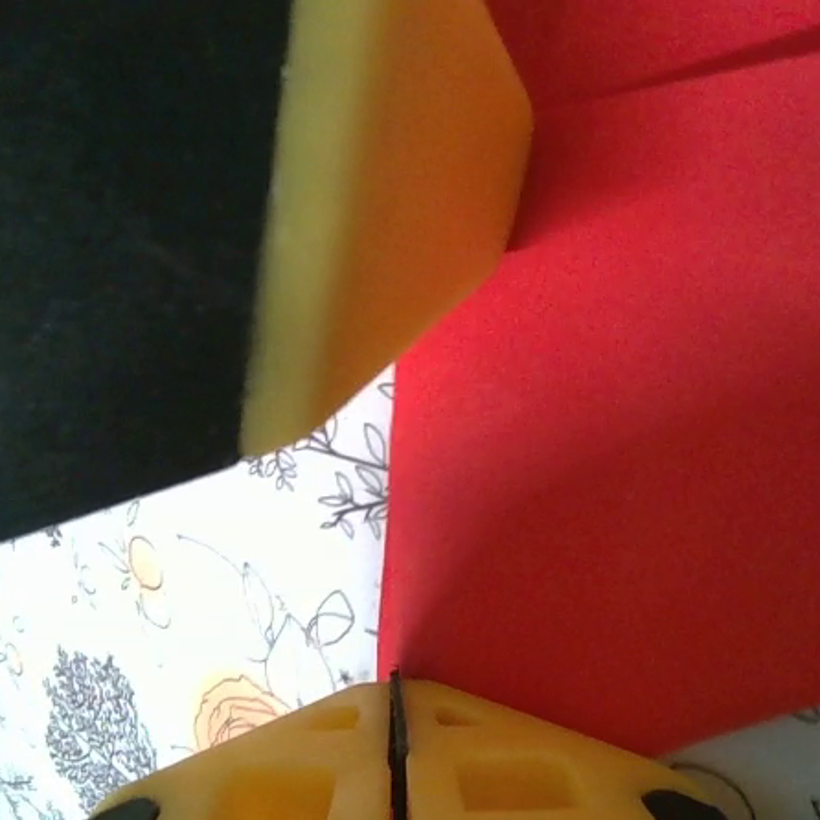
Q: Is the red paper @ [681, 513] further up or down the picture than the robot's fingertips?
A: up
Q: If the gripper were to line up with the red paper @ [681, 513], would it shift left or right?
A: right
